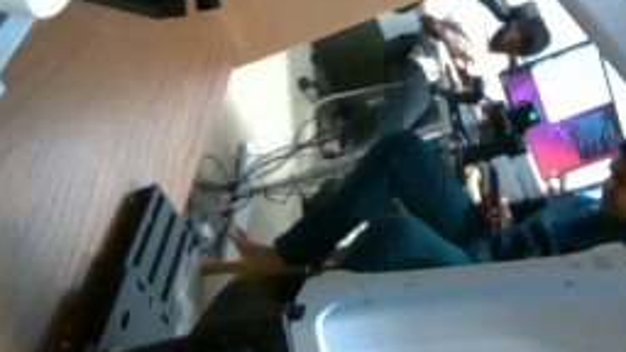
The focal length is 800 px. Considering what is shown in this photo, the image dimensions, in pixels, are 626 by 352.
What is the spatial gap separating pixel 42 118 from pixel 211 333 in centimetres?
21.9

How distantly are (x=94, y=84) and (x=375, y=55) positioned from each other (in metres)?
2.681

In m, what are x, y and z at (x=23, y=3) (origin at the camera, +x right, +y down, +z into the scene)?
(-0.134, -0.080, 0.371)

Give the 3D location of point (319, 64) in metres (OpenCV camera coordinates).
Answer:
(0.030, -0.469, 3.335)

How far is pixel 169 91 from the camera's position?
78.4cm

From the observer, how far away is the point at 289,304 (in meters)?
0.460

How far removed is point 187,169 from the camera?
0.769 m

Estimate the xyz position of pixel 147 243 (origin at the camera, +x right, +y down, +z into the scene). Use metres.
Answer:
(-0.127, 0.052, 0.626)

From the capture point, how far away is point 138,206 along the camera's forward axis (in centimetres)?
66.2

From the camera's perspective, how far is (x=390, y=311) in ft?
1.453

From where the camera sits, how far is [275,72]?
122.29 inches

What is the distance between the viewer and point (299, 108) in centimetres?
318.9

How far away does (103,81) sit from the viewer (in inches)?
26.44

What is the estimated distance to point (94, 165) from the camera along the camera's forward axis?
0.622 meters
